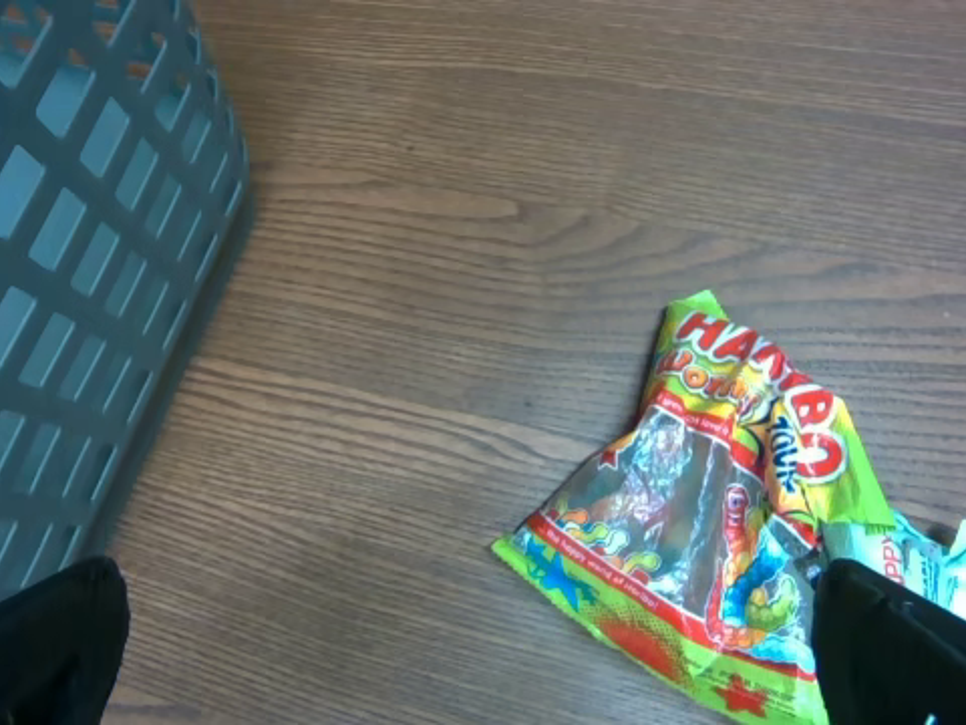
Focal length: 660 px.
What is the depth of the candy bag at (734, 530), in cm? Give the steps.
Real span ≈ 13.4 cm
Opposite edges: (639, 660), (832, 397)
Apparent span = sqrt((832 - 639)^2 + (660 - 397)^2) = 326 px
Depth = focal length * real span / apparent span = 660 * 13.4 / 326 = 27.1 cm
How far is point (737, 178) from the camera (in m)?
0.354
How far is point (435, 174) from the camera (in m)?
0.373
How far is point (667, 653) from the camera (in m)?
0.259
